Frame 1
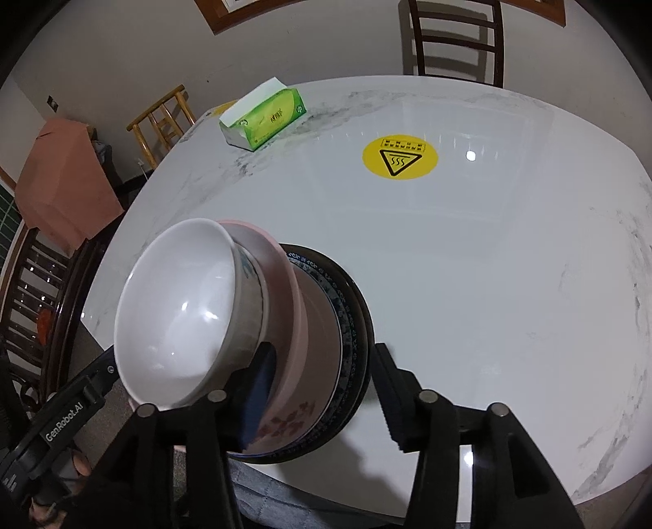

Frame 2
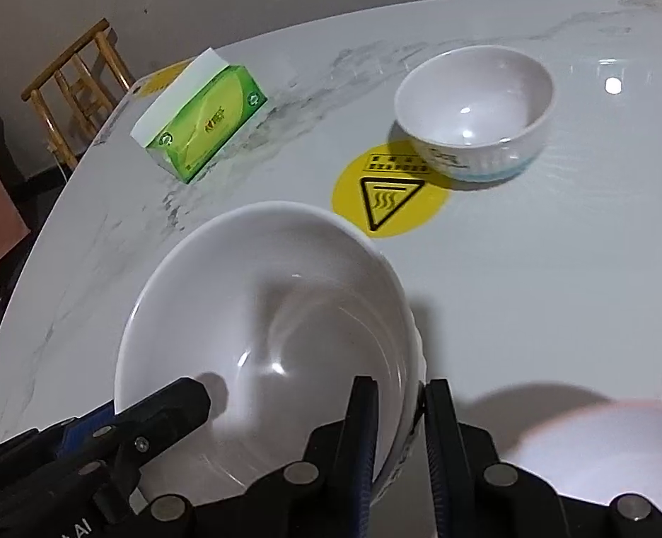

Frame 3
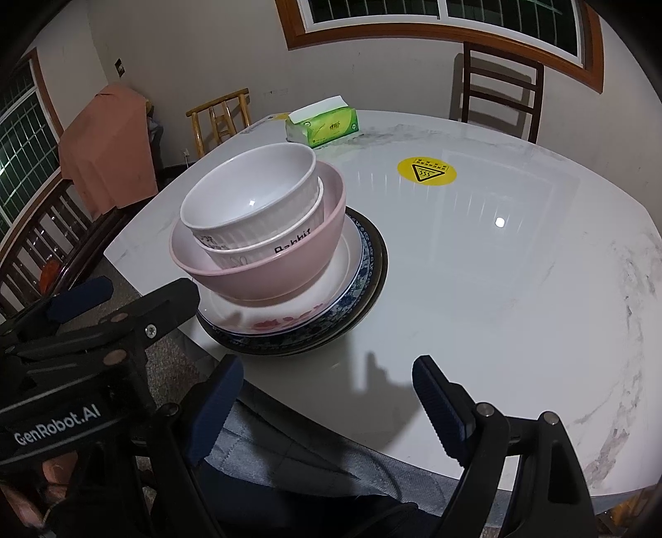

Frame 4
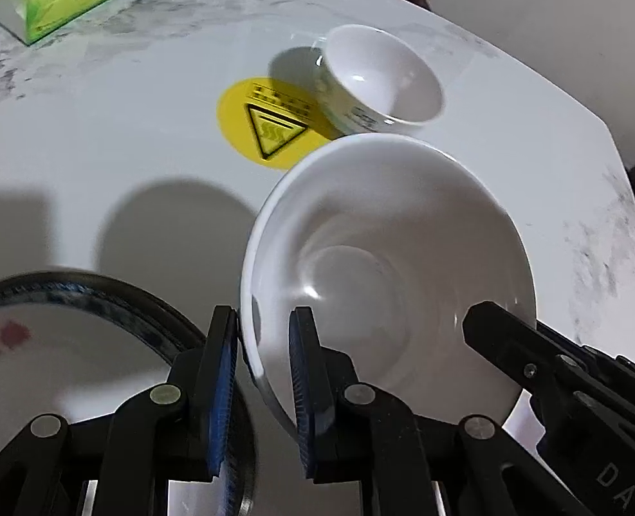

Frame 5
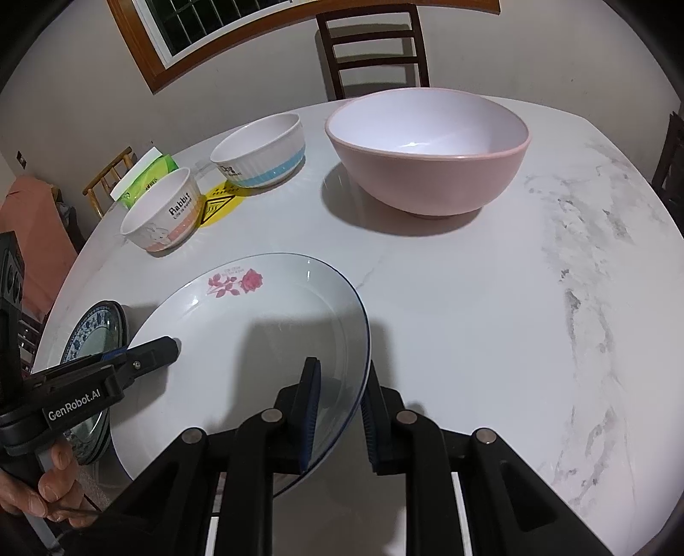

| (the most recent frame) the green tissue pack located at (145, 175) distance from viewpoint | 35.6 centimeters |
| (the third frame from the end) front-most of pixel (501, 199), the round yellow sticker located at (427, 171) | pixel (501, 199) |
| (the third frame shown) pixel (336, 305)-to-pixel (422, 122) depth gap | 29.5 centimeters |
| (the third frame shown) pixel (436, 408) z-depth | 8.2 centimeters |
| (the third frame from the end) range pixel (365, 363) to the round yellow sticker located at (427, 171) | 31.7 centimeters |
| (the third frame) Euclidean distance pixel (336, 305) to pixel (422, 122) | 55.6 centimeters |
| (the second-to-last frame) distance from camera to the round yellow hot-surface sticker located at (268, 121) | 30.5 centimeters |
